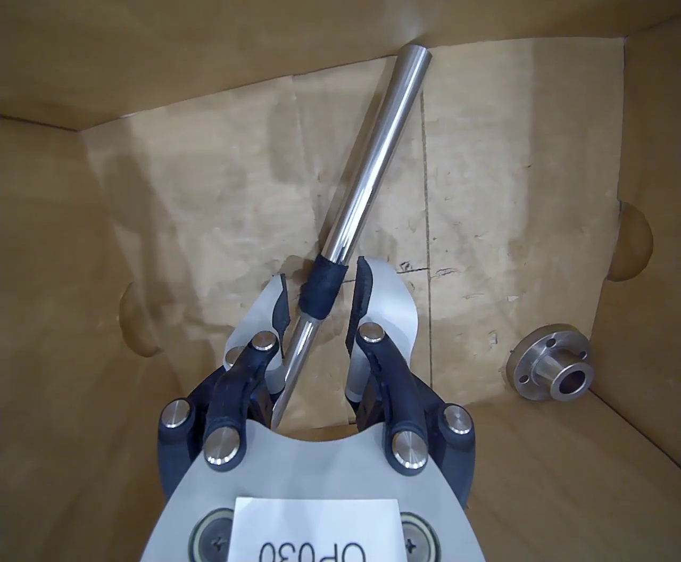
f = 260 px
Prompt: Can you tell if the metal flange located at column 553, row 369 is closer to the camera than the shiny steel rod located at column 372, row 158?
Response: no

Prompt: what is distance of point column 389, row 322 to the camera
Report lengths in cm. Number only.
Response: 9.4

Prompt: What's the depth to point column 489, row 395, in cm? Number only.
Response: 17.3

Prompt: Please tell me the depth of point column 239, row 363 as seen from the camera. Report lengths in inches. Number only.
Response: 3.1

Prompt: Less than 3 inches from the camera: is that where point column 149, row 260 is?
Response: no

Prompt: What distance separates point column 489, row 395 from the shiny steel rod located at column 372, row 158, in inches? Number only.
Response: 7.2

